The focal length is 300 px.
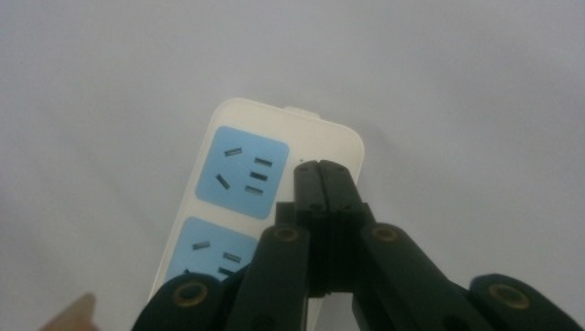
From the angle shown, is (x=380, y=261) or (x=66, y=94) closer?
(x=380, y=261)

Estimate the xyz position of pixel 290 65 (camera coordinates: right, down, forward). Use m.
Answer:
(-0.001, -0.055, 0.164)

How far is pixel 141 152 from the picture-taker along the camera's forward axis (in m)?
0.165

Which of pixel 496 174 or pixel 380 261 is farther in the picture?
pixel 496 174

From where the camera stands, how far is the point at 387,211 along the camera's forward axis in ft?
0.495

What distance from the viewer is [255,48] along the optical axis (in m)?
0.166

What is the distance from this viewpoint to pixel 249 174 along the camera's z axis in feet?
0.427

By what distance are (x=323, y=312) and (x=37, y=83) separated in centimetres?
20.6

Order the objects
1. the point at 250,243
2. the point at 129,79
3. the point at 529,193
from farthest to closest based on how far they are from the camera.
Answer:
the point at 129,79
the point at 529,193
the point at 250,243

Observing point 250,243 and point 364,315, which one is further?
point 250,243

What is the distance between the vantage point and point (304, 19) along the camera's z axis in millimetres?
166

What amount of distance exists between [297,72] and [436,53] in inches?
2.95

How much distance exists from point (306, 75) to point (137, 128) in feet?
0.323

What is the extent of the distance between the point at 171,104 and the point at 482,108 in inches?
6.52

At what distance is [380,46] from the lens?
16.2cm

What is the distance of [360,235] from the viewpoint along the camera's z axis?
7.2cm

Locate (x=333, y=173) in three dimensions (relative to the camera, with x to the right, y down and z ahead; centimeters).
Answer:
(1.3, 0.3, 9.8)

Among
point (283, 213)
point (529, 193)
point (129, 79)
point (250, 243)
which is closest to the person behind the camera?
point (283, 213)

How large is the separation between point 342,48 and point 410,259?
0.428ft

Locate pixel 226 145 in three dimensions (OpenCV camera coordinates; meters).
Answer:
(-0.029, -0.009, 0.133)

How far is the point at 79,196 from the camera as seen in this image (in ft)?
0.540

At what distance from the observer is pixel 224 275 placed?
12.5cm
